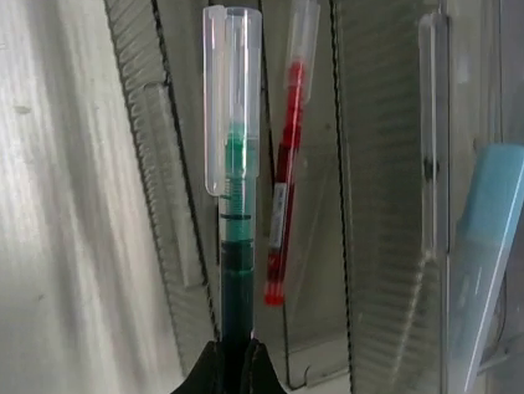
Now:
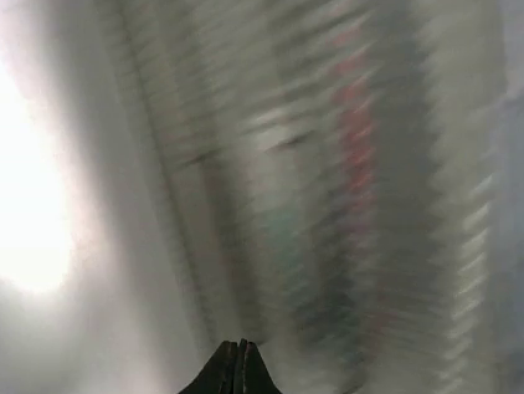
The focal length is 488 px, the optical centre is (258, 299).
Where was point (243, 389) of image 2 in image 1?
on the gripper
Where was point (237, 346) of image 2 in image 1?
on the gripper
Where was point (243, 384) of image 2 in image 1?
on the gripper
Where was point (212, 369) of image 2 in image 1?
on the gripper
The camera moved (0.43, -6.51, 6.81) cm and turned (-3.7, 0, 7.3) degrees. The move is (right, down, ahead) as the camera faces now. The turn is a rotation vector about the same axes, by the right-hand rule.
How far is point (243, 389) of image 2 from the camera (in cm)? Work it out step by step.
Match in image 1: it moves with the camera, so can't triangulate
Depth by eye ≈ 10.4 cm
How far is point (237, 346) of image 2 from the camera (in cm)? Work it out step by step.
Match in image 1: it moves with the camera, so can't triangulate
Depth by eye ≈ 14.2 cm
